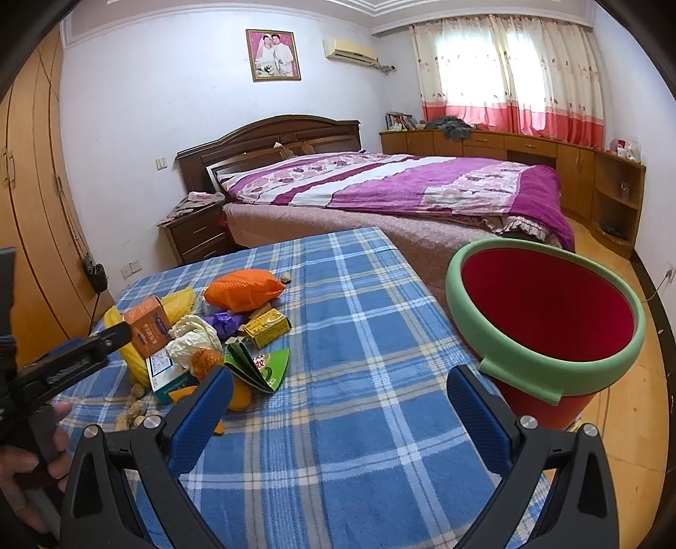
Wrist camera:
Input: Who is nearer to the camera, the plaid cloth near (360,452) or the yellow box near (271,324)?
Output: the plaid cloth
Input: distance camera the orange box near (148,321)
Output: approximately 21.9 centimetres
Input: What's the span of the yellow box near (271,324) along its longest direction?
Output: approximately 4.4 centimetres
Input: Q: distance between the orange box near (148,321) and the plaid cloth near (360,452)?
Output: approximately 23.9 centimetres
